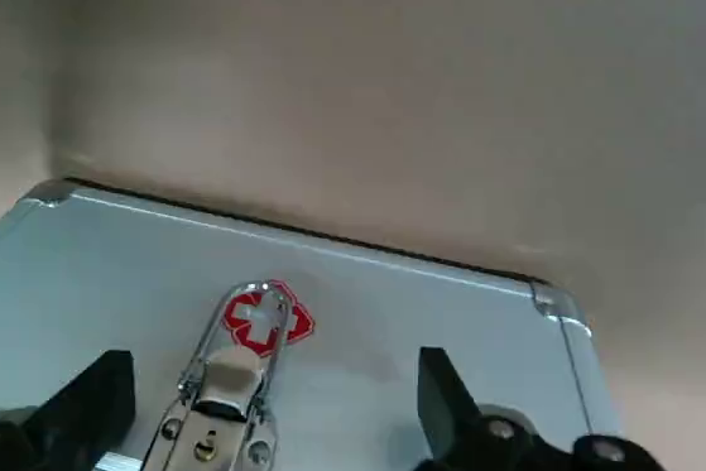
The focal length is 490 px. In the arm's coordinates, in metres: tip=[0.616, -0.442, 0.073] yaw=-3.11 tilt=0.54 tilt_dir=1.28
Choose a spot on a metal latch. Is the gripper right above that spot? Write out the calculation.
Metal latch: at (220, 411)
Where the gripper would land: (278, 354)
Offset right in the picture ≈ -0.011 m
Offset up in the picture ≈ 0.004 m
Picture right, in the arm's axes = (cos(yaw), sin(yaw)) = (cos(-3.11), sin(-3.11)) = (-1.000, -0.032)
Picture up, in the arm's axes = (-sin(yaw), cos(yaw)) = (0.032, -1.000)
Move = offset right · picture right + offset up · picture up = -0.011 · (-1.000, -0.032) + 0.004 · (0.032, -1.000) = (0.011, -0.004) m
Target = tip + move = (0.616, -0.442) + (0.011, -0.004) = (0.627, -0.446) m
Distance to move = √(0.011² + (-0.004)²) = 0.012 m
Lined up (within 0.02 m)? 0.012 < 0.02, so yes
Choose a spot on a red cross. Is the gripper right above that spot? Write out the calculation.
Red cross: at (265, 316)
Where the gripper would land: (278, 354)
Offset right in the picture ≈ -0.008 m
Offset up in the picture ≈ -0.002 m
Picture right, in the arm's axes = (cos(yaw), sin(yaw)) = (cos(-3.11), sin(-3.11)) = (-1.000, -0.032)
Picture up, in the arm's axes = (-sin(yaw), cos(yaw)) = (0.032, -1.000)
Move = offset right · picture right + offset up · picture up = -0.008 · (-1.000, -0.032) + (-0.002) · (0.032, -1.000) = (0.008, 0.002) m
Target = tip + move = (0.616, -0.442) + (0.008, 0.002) = (0.624, -0.440) m
Distance to move = √(0.008² + 0.002²) = 0.008 m
Lined up (within 0.02 m)? 0.008 < 0.02, so yes
